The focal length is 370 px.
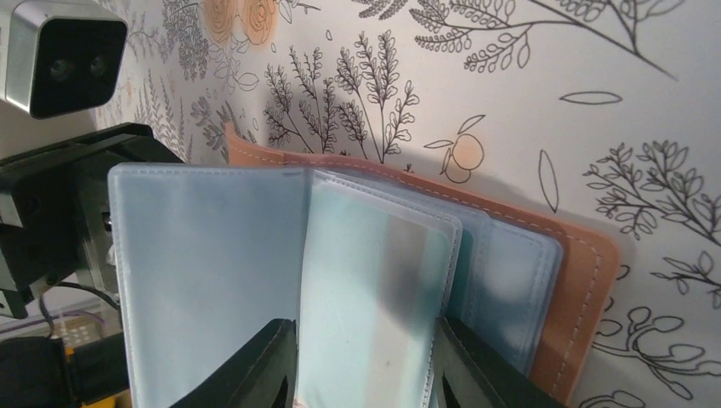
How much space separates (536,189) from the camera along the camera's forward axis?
0.084 metres

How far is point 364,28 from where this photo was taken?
115 millimetres

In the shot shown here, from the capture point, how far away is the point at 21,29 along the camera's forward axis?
12.7cm

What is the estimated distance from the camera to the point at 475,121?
0.303 ft

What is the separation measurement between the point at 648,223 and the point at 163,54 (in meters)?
0.292

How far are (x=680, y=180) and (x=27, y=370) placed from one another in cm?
48.4

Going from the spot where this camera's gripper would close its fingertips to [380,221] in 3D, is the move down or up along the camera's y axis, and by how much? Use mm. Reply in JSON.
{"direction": "up", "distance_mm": 30}

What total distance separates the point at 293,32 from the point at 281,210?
0.076 m

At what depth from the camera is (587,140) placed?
7.5 cm

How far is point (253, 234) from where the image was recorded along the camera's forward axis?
110 mm

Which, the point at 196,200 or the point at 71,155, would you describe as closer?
the point at 196,200

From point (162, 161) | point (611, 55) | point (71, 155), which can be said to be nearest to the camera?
point (611, 55)

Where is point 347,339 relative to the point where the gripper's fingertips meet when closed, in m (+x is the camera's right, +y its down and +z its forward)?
(-0.006, 0.007, 0.017)

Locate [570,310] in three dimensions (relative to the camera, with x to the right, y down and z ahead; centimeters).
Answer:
(4.7, 2.3, 8.1)

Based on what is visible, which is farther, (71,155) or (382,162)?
(71,155)

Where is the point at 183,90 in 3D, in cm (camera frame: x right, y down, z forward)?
(-11.8, -7.7, 23.8)

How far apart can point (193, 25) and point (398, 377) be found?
217mm

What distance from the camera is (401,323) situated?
0.325 ft

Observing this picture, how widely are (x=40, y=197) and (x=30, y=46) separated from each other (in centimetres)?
5.6

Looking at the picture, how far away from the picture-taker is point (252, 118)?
0.578 ft

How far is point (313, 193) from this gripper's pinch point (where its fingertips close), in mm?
45

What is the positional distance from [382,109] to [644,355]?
0.090 m

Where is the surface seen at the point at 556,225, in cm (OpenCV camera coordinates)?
(4.4, 0.4, 8.1)

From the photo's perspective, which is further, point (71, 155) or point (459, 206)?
point (71, 155)

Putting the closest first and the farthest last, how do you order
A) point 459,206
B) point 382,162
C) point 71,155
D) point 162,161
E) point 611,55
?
point 611,55, point 459,206, point 382,162, point 71,155, point 162,161

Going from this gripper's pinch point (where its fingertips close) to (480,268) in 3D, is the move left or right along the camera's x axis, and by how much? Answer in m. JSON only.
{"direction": "right", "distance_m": 0.027}

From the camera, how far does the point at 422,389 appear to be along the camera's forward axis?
0.099 m
